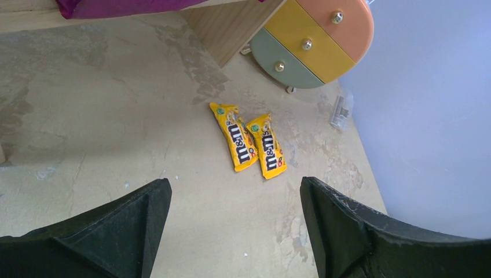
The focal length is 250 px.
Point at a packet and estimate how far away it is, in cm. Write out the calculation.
Position in the image: (232, 127)
Edges: (224, 104), (248, 166)
Span in the image = √((248 − 224)² + (166 − 104)²) = 66 px
Physical span ≈ 12.3 cm
Distance from the camera = focal length × physical span ÷ span in the image = 250 × 12.3 ÷ 66 = 46.6 cm
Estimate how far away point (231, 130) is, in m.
0.446
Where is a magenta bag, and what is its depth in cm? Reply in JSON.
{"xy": [96, 11], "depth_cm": 14.2}
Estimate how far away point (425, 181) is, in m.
0.674
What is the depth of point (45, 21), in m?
0.140
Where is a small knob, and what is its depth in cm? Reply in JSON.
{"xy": [280, 65], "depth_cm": 54.5}
